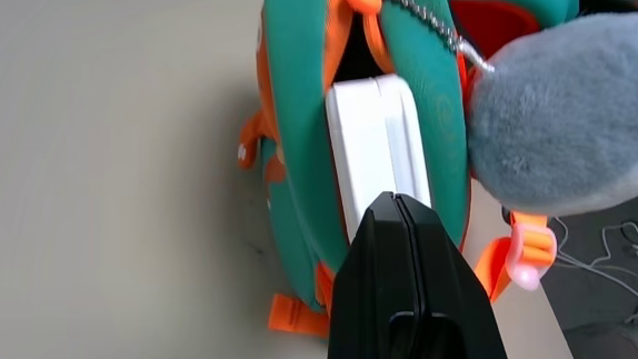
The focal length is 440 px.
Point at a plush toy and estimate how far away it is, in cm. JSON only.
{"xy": [589, 116], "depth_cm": 15.0}
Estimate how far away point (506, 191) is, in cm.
17.4
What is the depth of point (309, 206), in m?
0.174
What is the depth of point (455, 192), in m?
0.176
